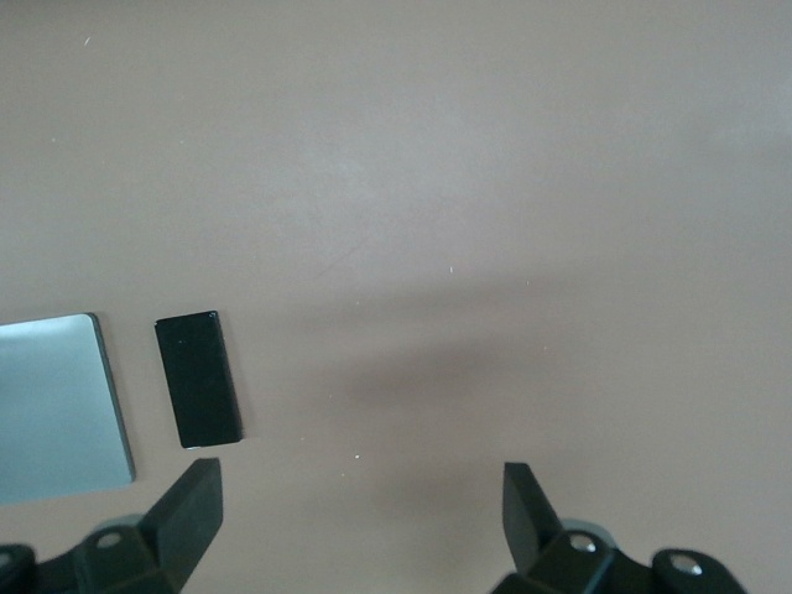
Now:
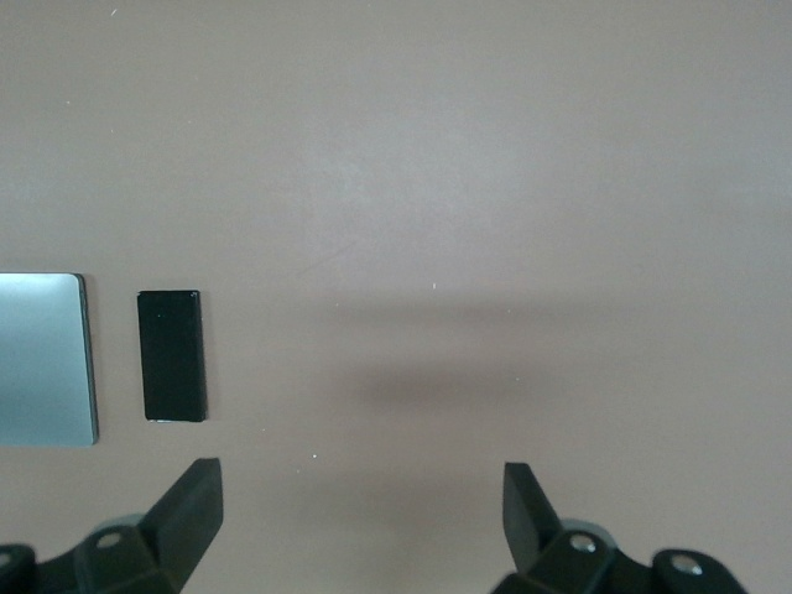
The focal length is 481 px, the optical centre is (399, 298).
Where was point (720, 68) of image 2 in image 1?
[696, 17]
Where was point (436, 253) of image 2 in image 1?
[448, 237]
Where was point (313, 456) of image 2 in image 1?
[356, 456]
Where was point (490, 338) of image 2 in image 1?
[513, 312]
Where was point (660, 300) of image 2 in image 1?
[670, 250]
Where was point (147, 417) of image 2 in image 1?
[184, 446]
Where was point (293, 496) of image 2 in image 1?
[342, 500]
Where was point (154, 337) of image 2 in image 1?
[178, 364]
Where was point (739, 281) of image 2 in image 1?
[742, 220]
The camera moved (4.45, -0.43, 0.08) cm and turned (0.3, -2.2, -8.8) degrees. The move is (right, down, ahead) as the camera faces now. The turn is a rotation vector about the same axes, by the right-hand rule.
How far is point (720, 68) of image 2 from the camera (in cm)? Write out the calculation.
In image 1: (696, 17)
Lens distortion: small
Corrected for the turn = (696, 17) rotated by (-0.3, 2.2, 8.8) degrees = (762, 64)
Parallax in x = 762 - 720 = 42 px
Pixels from centre = 762 - 399 = 363 px
Depth = (focal length × move right - pixels from centre × move ahead) / parallax = (481 × 4.45 - 363 × 0.08) / 42 = (2140.45 - 29.04) / 42 = 2111.41 / 42 = 50.3 cm
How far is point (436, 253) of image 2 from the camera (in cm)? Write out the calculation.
In image 1: (448, 237)
Lens distortion: small
Corrected for the turn = (448, 237) rotated by (-0.3, 2.2, 8.8) degrees = (475, 249)
Parallax in x = 475 - 436 = 39 px
Pixels from centre = 475 - 399 = 76 px
Depth = (focal length × move right - pixels from centre × move ahead) / parallax = (481 × 4.45 - 76 × 0.08) / 39 = (2140.45 - 6.08) / 39 = 2134.37 / 39 = 54.7 cm
